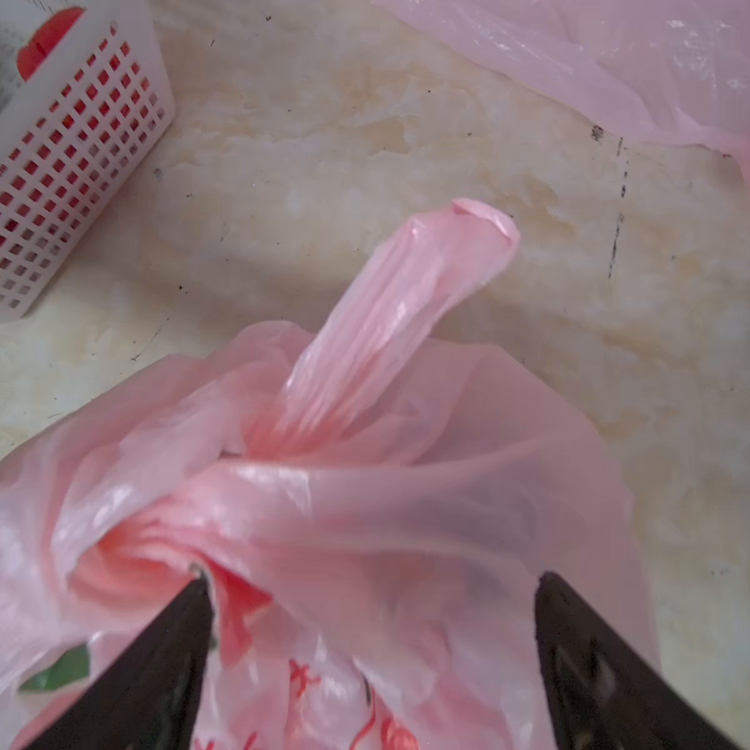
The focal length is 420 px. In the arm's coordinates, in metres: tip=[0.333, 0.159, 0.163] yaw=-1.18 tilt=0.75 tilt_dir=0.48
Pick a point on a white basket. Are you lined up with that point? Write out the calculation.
White basket: at (74, 126)
Where the gripper would land if lowered straight down: (384, 545)
Gap right in the picture: about -0.173 m
Gap up in the picture: about 0.214 m
Picture right, in the arm's axes = (cos(yaw), sin(yaw)) = (cos(-1.18), sin(-1.18)) = (0.381, -0.925)
Picture up, in the arm's axes = (-sin(yaw), cos(yaw)) = (0.925, 0.381)
Move = gap right * picture right + gap up * picture up = -0.173 * (0.381, -0.925) + 0.214 * (0.925, 0.381) = (0.132, 0.242) m
New position = tip + move = (0.333, 0.159) + (0.132, 0.242) = (0.465, 0.401) m
Length of the move = sqrt(0.132^2 + 0.242^2) = 0.276 m
Lined up (within 0.02 m)? 0.276 >= 0.02, so no
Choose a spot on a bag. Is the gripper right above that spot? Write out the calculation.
Bag: at (741, 76)
Where the gripper would land if lowered straight down: (384, 545)
Gap right in the picture: about 0.215 m
Gap up in the picture: about 0.250 m
Picture right, in the arm's axes = (cos(yaw), sin(yaw)) = (cos(-1.18), sin(-1.18)) = (0.381, -0.925)
Picture up, in the arm's axes = (-sin(yaw), cos(yaw)) = (0.925, 0.381)
Move = gap right * picture right + gap up * picture up = 0.215 * (0.381, -0.925) + 0.250 * (0.925, 0.381) = (0.313, -0.104) m
New position = tip + move = (0.333, 0.159) + (0.313, -0.104) = (0.646, 0.055) m
Length of the move = sqrt(0.313^2 + (-0.104)^2) = 0.330 m
Lined up (within 0.02 m)? 0.330 >= 0.02, so no
